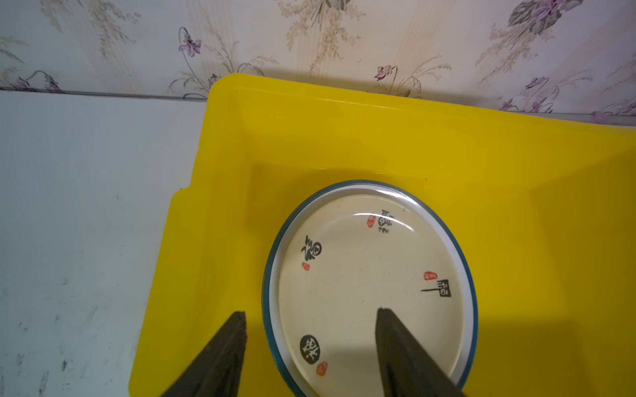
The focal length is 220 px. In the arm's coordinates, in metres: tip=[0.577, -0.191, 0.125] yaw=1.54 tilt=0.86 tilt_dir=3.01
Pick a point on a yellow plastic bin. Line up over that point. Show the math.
Yellow plastic bin: at (344, 116)
Where the gripper would land: (299, 310)
Offset right in the picture ≈ 0.029 m
Offset up in the picture ≈ 0.128 m
Picture right, in the arm's axes = (cos(yaw), sin(yaw)) = (cos(1.54), sin(1.54)) = (0.031, 1.000)
Picture up, in the arm's axes = (-sin(yaw), cos(yaw)) = (-1.000, 0.031)
Move = offset right × picture right + offset up × picture up = 0.029 × (0.031, 1.000) + 0.128 × (-1.000, 0.031) = (-0.127, 0.033) m
New position = tip + move = (0.577, -0.191) + (-0.127, 0.033) = (0.450, -0.158) m
Distance to move = √((-0.127)² + 0.033²) = 0.131 m
Lined up to begin with (within 0.02 m)? 0.131 ≥ 0.02, so no
